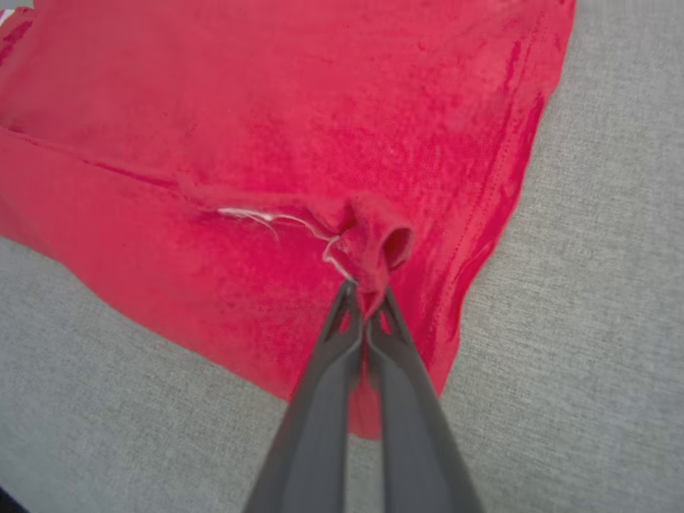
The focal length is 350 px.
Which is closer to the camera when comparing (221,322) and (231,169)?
(221,322)

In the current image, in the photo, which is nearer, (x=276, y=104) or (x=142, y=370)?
(x=142, y=370)

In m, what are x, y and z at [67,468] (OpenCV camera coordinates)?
(-0.134, 0.104, 0.168)

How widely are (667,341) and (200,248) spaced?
197 millimetres

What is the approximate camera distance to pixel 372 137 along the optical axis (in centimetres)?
17.6

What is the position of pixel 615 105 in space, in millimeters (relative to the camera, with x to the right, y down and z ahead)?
(130, -72, 160)

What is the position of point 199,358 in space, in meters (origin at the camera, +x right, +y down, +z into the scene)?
(-0.065, 0.047, 0.162)

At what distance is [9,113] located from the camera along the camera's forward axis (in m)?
0.246

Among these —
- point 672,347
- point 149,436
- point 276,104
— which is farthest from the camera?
point 276,104

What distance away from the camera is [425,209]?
0.157 meters

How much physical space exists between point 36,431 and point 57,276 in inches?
3.20

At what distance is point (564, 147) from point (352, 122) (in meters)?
0.102

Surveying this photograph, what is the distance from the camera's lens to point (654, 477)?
0.113m

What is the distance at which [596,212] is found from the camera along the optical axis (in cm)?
14.4

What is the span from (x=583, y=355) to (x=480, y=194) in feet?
0.247

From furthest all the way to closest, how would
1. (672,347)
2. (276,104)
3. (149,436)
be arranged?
1. (276,104)
2. (149,436)
3. (672,347)

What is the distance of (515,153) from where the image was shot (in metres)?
0.155

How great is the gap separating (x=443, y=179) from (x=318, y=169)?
0.201 feet

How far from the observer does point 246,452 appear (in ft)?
0.483

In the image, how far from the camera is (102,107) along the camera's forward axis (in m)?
0.227

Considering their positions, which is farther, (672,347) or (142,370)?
(142,370)

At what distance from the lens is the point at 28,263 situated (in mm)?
204

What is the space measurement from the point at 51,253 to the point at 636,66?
327mm
